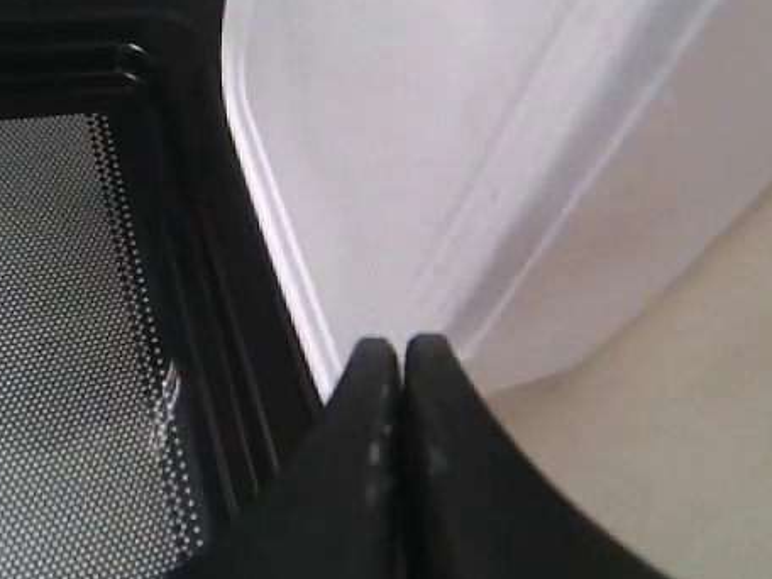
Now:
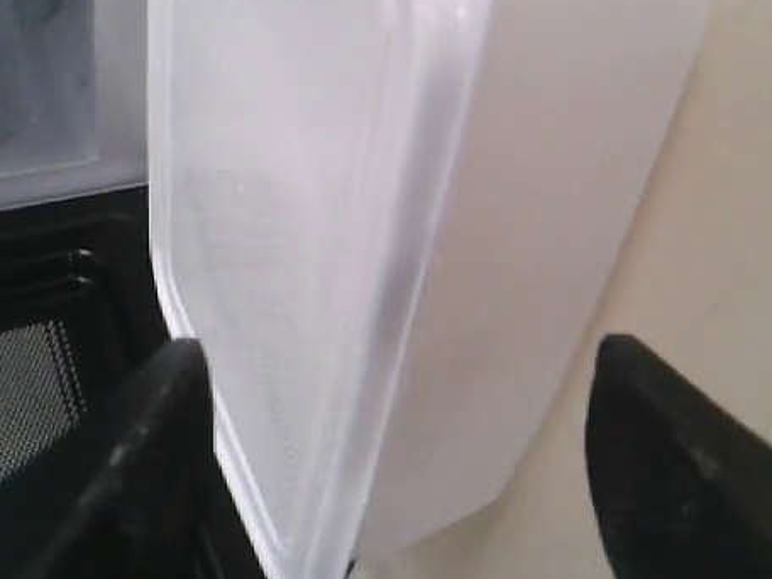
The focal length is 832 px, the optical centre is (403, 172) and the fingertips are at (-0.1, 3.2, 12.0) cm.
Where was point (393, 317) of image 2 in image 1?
[580, 156]
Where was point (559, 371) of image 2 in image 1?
[688, 257]
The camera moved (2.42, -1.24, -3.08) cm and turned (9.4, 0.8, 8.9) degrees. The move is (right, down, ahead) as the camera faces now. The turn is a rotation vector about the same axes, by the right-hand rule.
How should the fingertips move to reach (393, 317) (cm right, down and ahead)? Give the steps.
In image 1: (580, 156)
Lens distortion: small
Without the rotation = (580, 156) rotated by (-9.4, -0.8, -8.9) degrees = (575, 266)
Parallax in x = 575 - 393 = 182 px
Pixels from centre = 575 - 403 = 172 px
Depth = (focal length * move right - pixels from centre * move ahead) / parallax = (832 * 2.42 - 172 * (-3.08)) / 182 = (2013.44 - (-529.76)) / 182 = 2543.2 / 182 = 14.0 cm
Right of the camera = (x - centre x) * depth / focal length = (393 - 403) * 14.0 / 832 = -0.2 cm
Down from the camera = (y - centre y) * depth / focal length = (317 - 172) * 14.0 / 832 = 2.4 cm
Offset = (right, down, depth) - fingertips = (-0.2, 2.4, 14.0) - (-0.1, 3.2, 12.0) = (-0.1, -0.8, 2.0) cm
Would the fingertips close on that exact spot? no
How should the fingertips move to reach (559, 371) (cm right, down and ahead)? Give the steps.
In image 1: (688, 257)
Lens distortion: small
Without the rotation = (688, 257) rotated by (-9.4, -0.8, -8.9) degrees = (703, 351)
Parallax in x = 703 - 559 = 144 px
Pixels from centre = 703 - 403 = 300 px
Depth = (focal length * move right - pixels from centre * move ahead) / parallax = (832 * 2.42 - 300 * (-3.08)) / 144 = (2013.44 - (-924)) / 144 = 2937.44 / 144 = 20.4 cm
Right of the camera = (x - centre x) * depth / focal length = (559 - 403) * 20.4 / 832 = 3.8 cm
Down from the camera = (y - centre y) * depth / focal length = (371 - 172) * 20.4 / 832 = 4.9 cm
Offset = (right, down, depth) - fingertips = (3.8, 4.9, 20.4) - (-0.1, 3.2, 12.0) = (3.9, 1.7, 8.4) cm
Would the fingertips close on that exact spot? no
